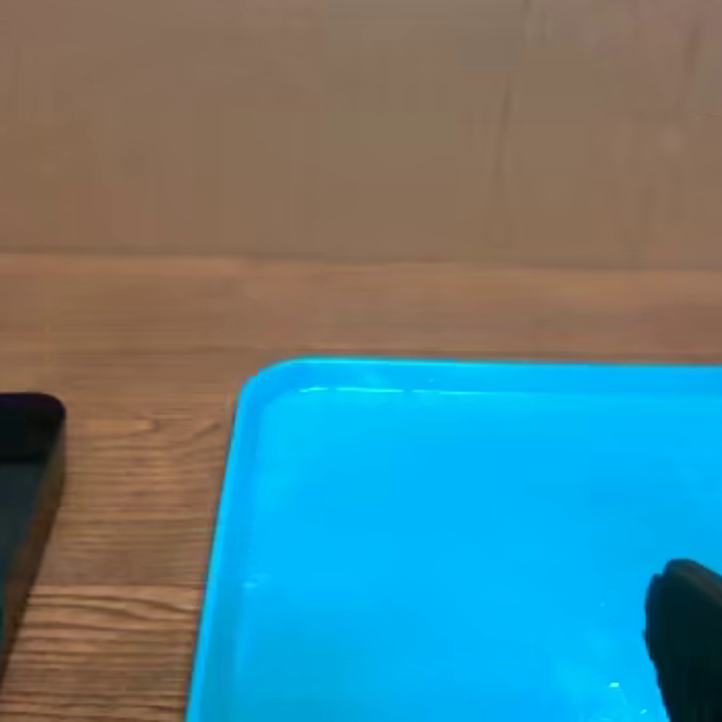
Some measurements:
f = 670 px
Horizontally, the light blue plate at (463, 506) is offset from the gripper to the right.
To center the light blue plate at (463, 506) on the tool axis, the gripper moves 7 centimetres right and 14 centimetres down.
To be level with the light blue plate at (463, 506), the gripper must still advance 20 centimetres.
